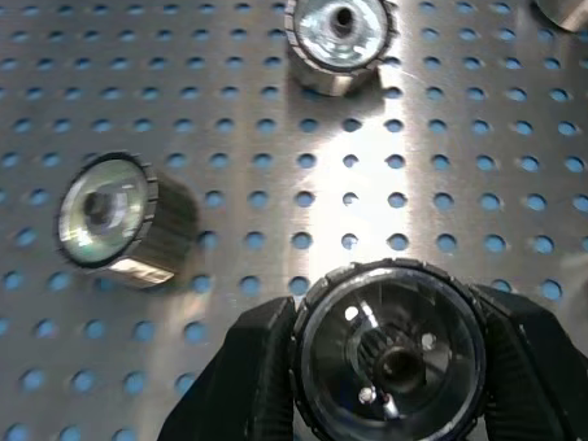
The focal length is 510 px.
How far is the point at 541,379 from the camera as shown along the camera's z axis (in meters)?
0.07

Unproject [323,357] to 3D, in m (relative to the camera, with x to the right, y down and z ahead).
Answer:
(0.005, 0.025, 0.092)

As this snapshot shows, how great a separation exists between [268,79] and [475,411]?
0.541 feet

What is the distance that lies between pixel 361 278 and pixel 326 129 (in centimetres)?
11.7

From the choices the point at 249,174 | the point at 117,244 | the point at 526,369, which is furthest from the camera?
the point at 249,174

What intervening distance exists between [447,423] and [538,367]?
0.02 metres

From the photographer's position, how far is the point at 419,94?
0.20 meters

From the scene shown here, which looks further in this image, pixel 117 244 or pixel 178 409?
pixel 117 244

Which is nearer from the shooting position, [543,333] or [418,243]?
[543,333]

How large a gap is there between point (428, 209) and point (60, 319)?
132 millimetres

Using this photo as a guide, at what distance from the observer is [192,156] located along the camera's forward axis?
0.664ft

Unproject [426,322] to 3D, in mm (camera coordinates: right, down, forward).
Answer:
(24, 19, 92)

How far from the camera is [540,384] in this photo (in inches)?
2.68

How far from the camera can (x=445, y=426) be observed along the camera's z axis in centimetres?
8.7

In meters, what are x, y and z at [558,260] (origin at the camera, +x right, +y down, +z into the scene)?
(0.089, 0.013, 0.168)

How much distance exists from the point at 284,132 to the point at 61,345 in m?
0.11

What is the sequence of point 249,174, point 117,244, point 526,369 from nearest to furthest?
point 526,369, point 117,244, point 249,174

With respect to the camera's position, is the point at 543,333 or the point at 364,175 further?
the point at 364,175

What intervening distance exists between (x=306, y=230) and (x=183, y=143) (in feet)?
0.20

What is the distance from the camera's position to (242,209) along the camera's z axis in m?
0.19

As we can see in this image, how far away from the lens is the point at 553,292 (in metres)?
0.16

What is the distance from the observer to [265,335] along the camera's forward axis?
86 millimetres

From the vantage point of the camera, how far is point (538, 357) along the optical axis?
2.84 inches
